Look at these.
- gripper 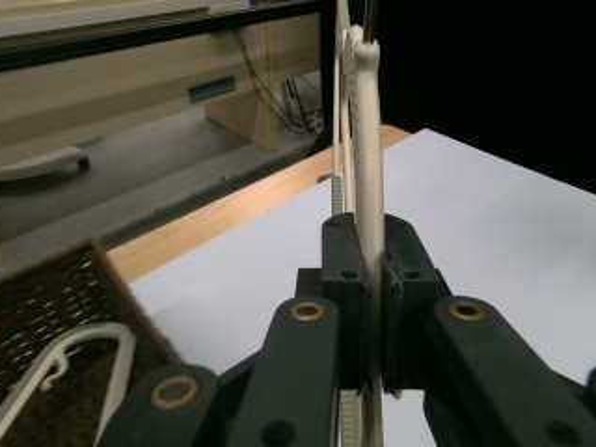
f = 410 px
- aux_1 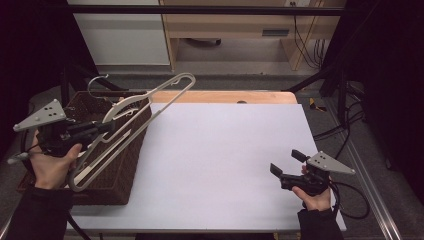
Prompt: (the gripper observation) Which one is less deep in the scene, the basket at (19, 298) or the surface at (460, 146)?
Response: basket at (19, 298)

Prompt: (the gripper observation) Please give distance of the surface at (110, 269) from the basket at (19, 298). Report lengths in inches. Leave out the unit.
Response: 3.2

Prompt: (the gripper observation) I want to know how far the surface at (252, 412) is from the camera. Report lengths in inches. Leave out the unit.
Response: 2.0

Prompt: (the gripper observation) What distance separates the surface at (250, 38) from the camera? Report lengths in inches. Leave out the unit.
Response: 63.2

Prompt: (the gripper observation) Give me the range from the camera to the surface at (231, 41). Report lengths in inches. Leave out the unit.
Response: 61.6

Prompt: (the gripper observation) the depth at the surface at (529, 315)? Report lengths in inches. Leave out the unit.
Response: 16.7

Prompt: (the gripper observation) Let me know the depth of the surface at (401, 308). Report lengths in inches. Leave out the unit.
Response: 3.1

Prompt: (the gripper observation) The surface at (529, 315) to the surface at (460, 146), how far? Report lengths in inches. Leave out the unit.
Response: 15.4

